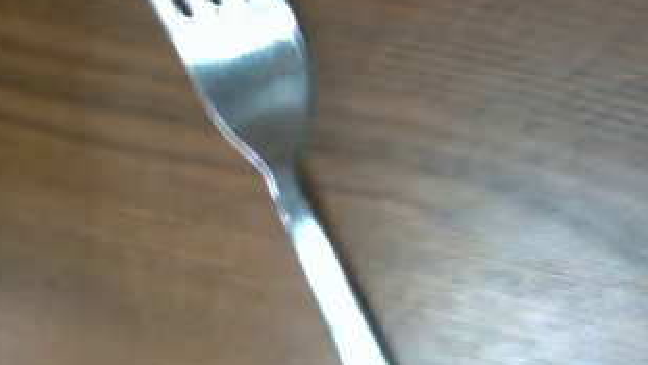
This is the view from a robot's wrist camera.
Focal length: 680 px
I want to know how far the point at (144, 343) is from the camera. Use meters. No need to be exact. 0.19 m
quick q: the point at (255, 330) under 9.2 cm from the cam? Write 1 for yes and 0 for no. 0
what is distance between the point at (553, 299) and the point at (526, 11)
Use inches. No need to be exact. 3 in
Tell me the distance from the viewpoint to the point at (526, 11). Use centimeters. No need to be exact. 14 cm
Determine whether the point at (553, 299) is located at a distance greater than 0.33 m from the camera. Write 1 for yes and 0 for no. 0
